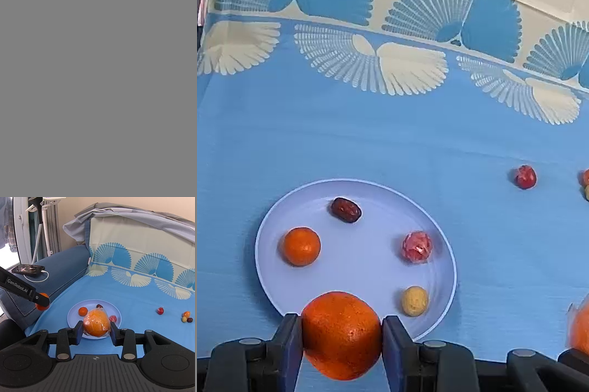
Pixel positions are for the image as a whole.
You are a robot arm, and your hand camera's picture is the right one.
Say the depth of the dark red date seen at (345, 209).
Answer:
427 mm
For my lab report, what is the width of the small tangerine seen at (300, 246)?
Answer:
39 mm
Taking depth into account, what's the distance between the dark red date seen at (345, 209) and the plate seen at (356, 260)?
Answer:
56 mm
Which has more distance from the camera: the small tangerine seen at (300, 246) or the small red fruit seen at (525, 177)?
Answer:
the small red fruit
